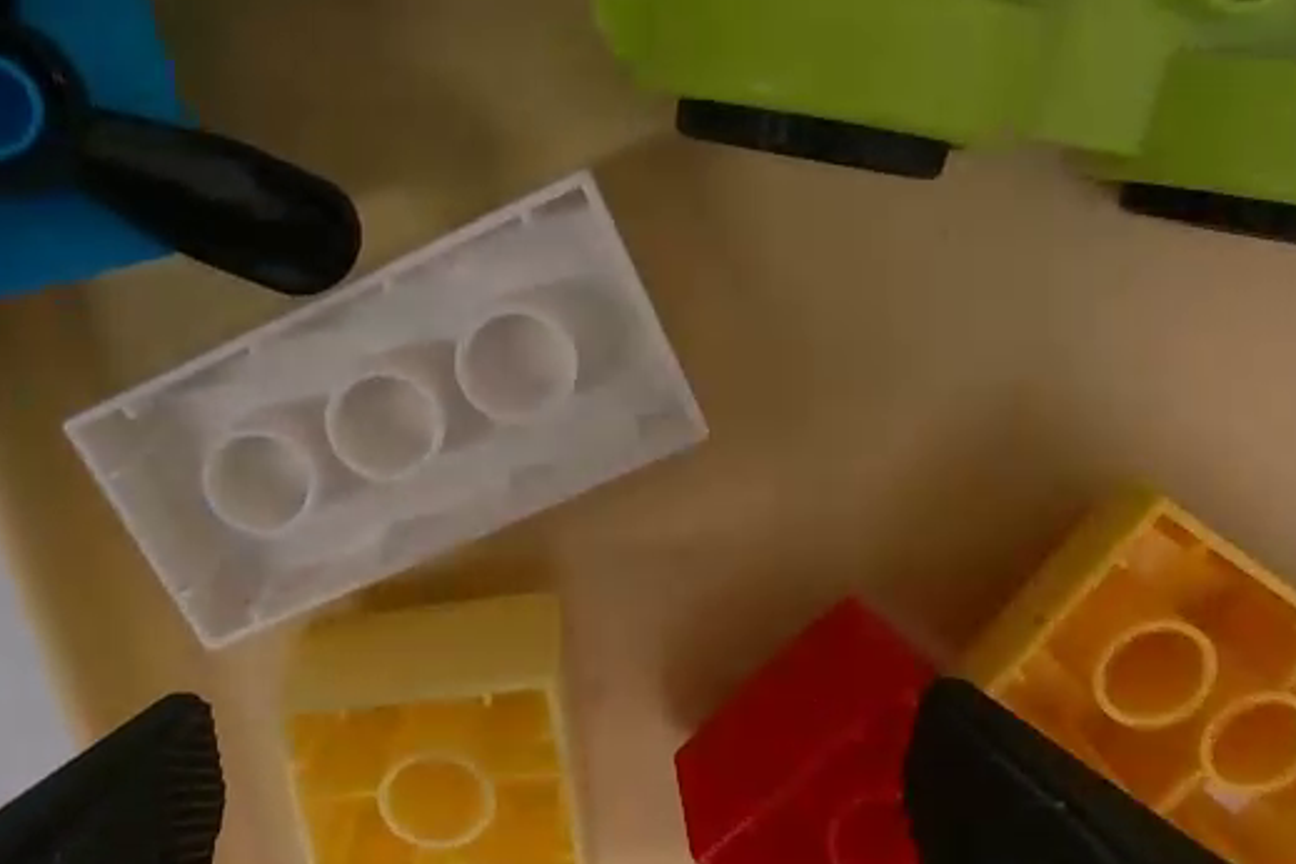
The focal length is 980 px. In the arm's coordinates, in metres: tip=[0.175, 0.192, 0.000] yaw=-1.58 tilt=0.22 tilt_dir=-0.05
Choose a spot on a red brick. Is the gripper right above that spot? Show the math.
Red brick: pixel (822, 767)
Going straight down, the gripper lands at: (558, 633)
Error right in the picture ≈ 0.030 m
Error up in the picture ≈ -0.014 m
Picture right, in the arm's axes = (cos(yaw), sin(yaw)) = (cos(-1.58), sin(-1.58)) = (-0.009, -1.000)
Picture up, in the arm's axes = (-sin(yaw), cos(yaw)) = (1.000, -0.009)
Move = error right * picture right + error up * picture up = 0.030 * (-0.009, -1.000) + (-0.014) * (1.000, -0.009) = (-0.014, -0.030) m
New position = tip + move = (0.175, 0.192) + (-0.014, -0.030) = (0.161, 0.162) m
Distance to move = sqrt((-0.014)^2 + (-0.030)^2) = 0.033 m
Lined up (within 0.02 m)? 0.033 >= 0.02, so no
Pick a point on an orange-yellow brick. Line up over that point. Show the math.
Orange-yellow brick: pixel (1184, 680)
Going straight down, the gripper lands at: (558, 633)
Error right in the picture ≈ 0.073 m
Error up in the picture ≈ -0.004 m
Picture right, in the arm's axes = (cos(yaw), sin(yaw)) = (cos(-1.58), sin(-1.58)) = (-0.009, -1.000)
Picture up, in the arm's axes = (-sin(yaw), cos(yaw)) = (1.000, -0.009)
Move = error right * picture right + error up * picture up = 0.073 * (-0.009, -1.000) + (-0.004) * (1.000, -0.009) = (-0.005, -0.073) m
New position = tip + move = (0.175, 0.192) + (-0.005, -0.073) = (0.170, 0.119) m
Distance to move = sqrt((-0.005)^2 + (-0.073)^2) = 0.073 m
Lined up before moving (within 0.02 m)? 0.073 >= 0.02, so no
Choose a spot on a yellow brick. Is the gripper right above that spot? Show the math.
Yellow brick: pixel (445, 820)
Going straight down, the gripper lands at: (558, 633)
Error right in the picture ≈ -0.014 m
Error up in the picture ≈ -0.022 m
Picture right, in the arm's axes = (cos(yaw), sin(yaw)) = (cos(-1.58), sin(-1.58)) = (-0.009, -1.000)
Picture up, in the arm's axes = (-sin(yaw), cos(yaw)) = (1.000, -0.009)
Move = error right * picture right + error up * picture up = -0.014 * (-0.009, -1.000) + (-0.022) * (1.000, -0.009) = (-0.022, 0.014) m
New position = tip + move = (0.175, 0.192) + (-0.022, 0.014) = (0.153, 0.206) m
Distance to move = sqrt((-0.022)^2 + 0.014^2) = 0.026 m
Lined up (within 0.02 m)? 0.026 >= 0.02, so no
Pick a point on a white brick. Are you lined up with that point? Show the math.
White brick: pixel (388, 405)
Going straight down, the gripper lands at: (558, 633)
Error right in the picture ≈ -0.020 m
Error up in the picture ≈ 0.027 m
Picture right, in the arm's axes = (cos(yaw), sin(yaw)) = (cos(-1.58), sin(-1.58)) = (-0.009, -1.000)
Picture up, in the arm's axes = (-sin(yaw), cos(yaw)) = (1.000, -0.009)
Move = error right * picture right + error up * picture up = -0.020 * (-0.009, -1.000) + 0.027 * (1.000, -0.009) = (0.027, 0.020) m
New position = tip + move = (0.175, 0.192) + (0.027, 0.020) = (0.202, 0.212) m
Distance to move = sqrt(0.027^2 + 0.020^2) = 0.034 m
Lined up (within 0.02 m)? 0.034 >= 0.02, so no
